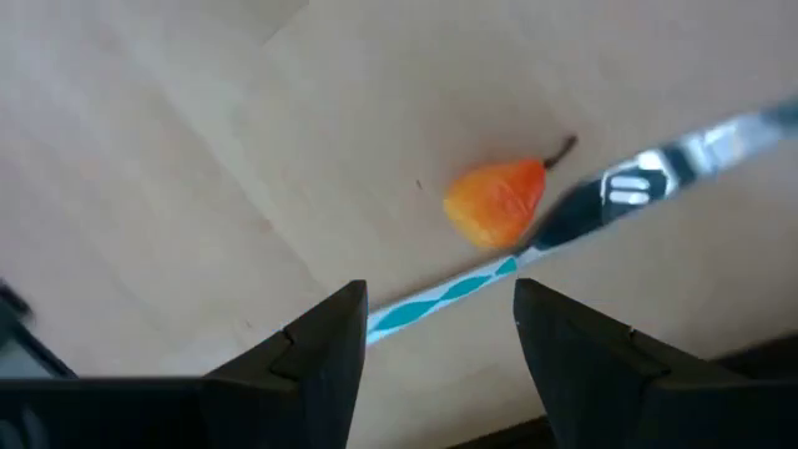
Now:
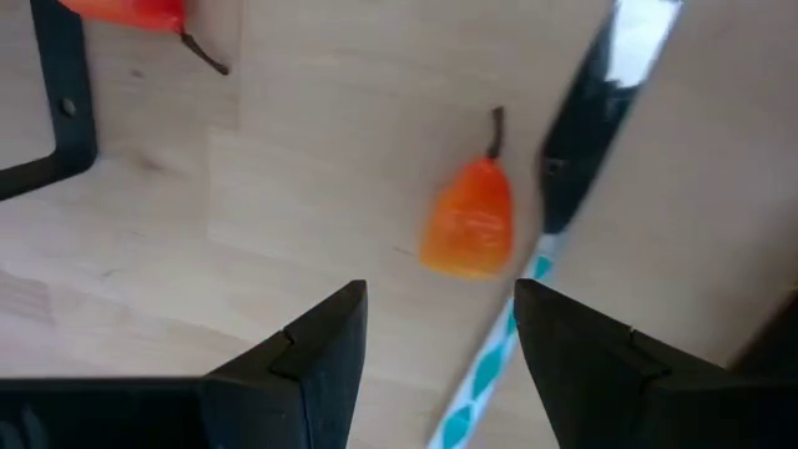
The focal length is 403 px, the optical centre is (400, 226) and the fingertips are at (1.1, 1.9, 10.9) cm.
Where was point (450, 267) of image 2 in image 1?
[470, 222]
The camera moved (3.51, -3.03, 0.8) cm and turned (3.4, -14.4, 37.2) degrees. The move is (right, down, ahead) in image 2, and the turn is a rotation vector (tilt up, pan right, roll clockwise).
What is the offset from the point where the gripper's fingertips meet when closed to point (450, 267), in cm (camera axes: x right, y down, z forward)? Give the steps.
In image 1: (470, 222)
Lens distortion: small
With the camera's turn undone = (470, 222) rotated by (-3.4, 14.4, -37.2) degrees = (563, 167)
Shift in x = 563 - 450 = 113 px
Pixels from centre = 563 - 400 = 163 px
Depth = (focal length * move right - pixels from centre * move ahead) / shift = (403 * 3.51 - 163 * 0.8) / 113 = (1414.53 - 130.4) / 113 = 1284.13 / 113 = 11.4 cm
Right of the camera = (x - centre x) * depth / focal length = (450 - 400) * 11.4 / 403 = 1.4 cm
Down from the camera = (y - centre y) * depth / focal length = (267 - 226) * 11.4 / 403 = 1.2 cm
Offset = (right, down, depth) - fingertips = (1.4, 1.2, 11.4) - (1.1, 1.9, 10.9) = (0.3, -0.7, 0.5) cm
Is that point where the fingertips would close? maybe
